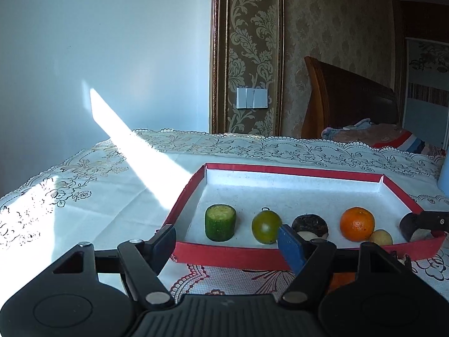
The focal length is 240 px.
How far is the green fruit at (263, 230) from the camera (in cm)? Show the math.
Physical span ≈ 3.5 cm
Edges: (260, 242), (271, 210)
Apparent span = √((271 - 260)² + (242 - 210)²) = 34 px
Distance = focal length · physical span / apparent span = 240 · 3.5 / 34 = 24.7 cm
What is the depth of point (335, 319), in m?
0.05
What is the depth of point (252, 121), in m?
1.04
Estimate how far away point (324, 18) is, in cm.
118.4
